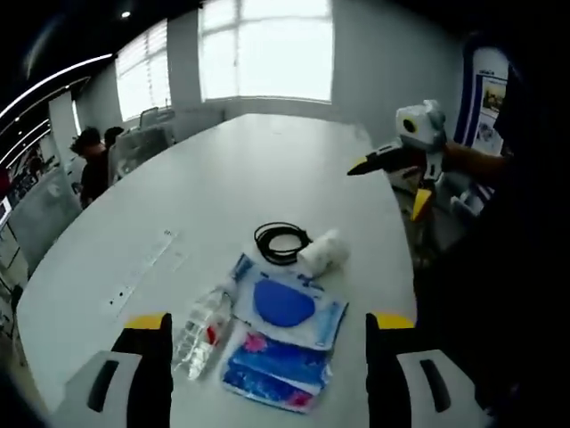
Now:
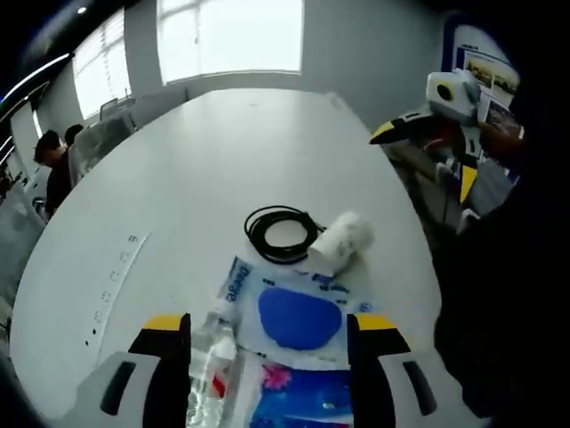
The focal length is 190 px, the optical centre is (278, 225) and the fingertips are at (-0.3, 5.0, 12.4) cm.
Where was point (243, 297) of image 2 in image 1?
[243, 283]
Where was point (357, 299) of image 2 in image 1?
[330, 297]
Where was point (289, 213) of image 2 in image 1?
[291, 229]
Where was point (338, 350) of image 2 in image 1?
[306, 332]
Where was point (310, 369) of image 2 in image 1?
[281, 341]
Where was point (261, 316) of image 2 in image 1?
[254, 298]
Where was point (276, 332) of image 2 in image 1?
[263, 310]
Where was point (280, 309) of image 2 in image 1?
[269, 295]
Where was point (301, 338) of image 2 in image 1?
[280, 318]
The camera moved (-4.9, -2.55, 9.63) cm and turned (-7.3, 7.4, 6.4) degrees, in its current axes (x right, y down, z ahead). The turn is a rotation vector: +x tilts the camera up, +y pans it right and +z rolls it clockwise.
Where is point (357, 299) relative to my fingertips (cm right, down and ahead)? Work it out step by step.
In image 1: (330, 297)
Lens distortion: too large to triangulate
Estimated depth: about 23.9 cm
Right of the camera: about 11.3 cm
Down from the camera: about 10.5 cm
From the fingertips = (right, down, depth) - fingertips = (11.3, 10.5, 23.9) - (-0.3, 5.0, 12.4) = (11.6, 5.5, 11.5) cm
If I closed now, would that point be between the fingertips? no
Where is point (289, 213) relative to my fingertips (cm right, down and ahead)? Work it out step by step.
In image 1: (291, 229)
Lens distortion: small
With the camera's turn undone = (291, 229) rotated by (7.3, -7.4, -6.4) degrees = (265, 205)
Shift in x = 265 - 289 = -24 px
Pixels from centre = 265 - 278 = -13 px
Depth = (focal length * move right - pixels from centre * move ahead) / shift = (190 * (-4.9) - (-13) * 9.63) / (-24) = (-931 - (-125.19)) / (-24) = -805.81 / (-24) = 33.6 cm
Right of the camera = (x - centre x) * depth / focal length = (289 - 278) * 33.6 / 190 = 1.9 cm
Down from the camera = (y - centre y) * depth / focal length = (213 - 225) * 33.6 / 190 = -2.1 cm
From the fingertips = (right, down, depth) - fingertips = (1.9, -2.1, 33.6) - (-0.3, 5.0, 12.4) = (2.2, -7.1, 21.2) cm
If I closed now, would that point be between the fingertips? no
